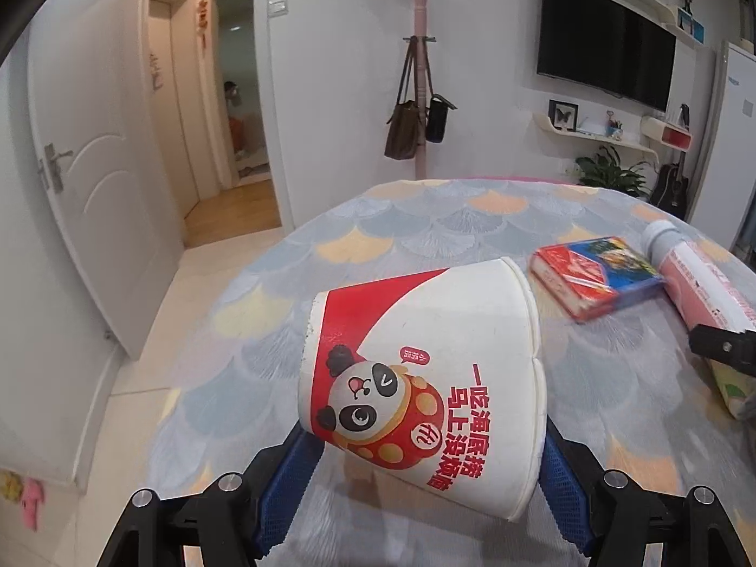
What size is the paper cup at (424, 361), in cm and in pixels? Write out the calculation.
Physical size ≈ 6.5 cm
Opposite edges: (417, 485), (430, 271)
Size in pixels = √((430 − 417)² + (485 − 271)²) = 214 px
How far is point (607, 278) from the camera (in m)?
0.19
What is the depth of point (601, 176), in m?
1.57
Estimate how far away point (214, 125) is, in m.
1.94
